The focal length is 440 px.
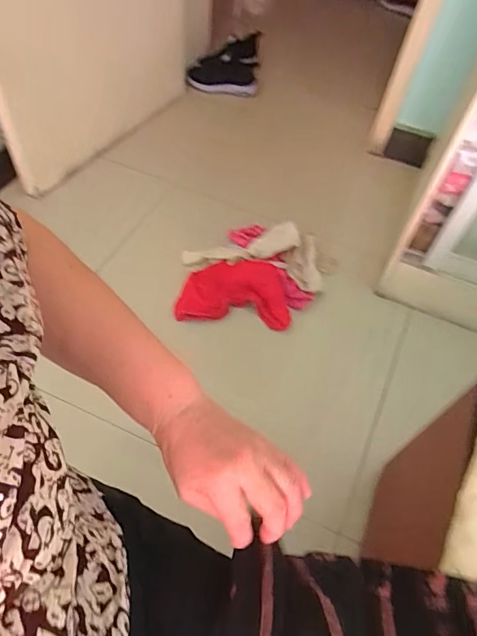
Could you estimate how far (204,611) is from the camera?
0.317m

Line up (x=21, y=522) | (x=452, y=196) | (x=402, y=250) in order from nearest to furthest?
(x=21, y=522)
(x=452, y=196)
(x=402, y=250)

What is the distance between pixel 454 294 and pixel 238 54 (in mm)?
1251

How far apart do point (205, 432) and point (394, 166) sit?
1614mm

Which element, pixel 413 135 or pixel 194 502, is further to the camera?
pixel 413 135

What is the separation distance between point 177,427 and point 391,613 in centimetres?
25.9

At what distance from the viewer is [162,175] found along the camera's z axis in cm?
146.2

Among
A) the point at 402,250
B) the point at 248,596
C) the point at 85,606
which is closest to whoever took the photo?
the point at 85,606

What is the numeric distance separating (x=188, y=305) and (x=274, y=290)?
22.8 cm

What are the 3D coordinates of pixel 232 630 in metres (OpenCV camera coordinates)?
(-0.006, 0.239, 0.304)

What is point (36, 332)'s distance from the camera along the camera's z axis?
245 mm

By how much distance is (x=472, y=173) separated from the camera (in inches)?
39.67

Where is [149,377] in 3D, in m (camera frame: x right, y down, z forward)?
(-0.079, 0.055, 0.376)

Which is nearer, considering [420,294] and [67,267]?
[67,267]

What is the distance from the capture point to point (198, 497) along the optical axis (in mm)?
352

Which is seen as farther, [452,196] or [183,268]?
[183,268]

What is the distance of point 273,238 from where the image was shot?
1.222 m

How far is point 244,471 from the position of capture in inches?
13.57

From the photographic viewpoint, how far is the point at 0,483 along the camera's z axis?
17.8 cm

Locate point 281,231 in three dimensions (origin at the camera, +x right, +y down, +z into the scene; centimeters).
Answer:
(10.6, -21.5, 122.1)

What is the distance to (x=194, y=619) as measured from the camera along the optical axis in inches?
12.26

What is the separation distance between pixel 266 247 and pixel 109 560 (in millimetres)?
1017

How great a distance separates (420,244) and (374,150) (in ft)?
2.393
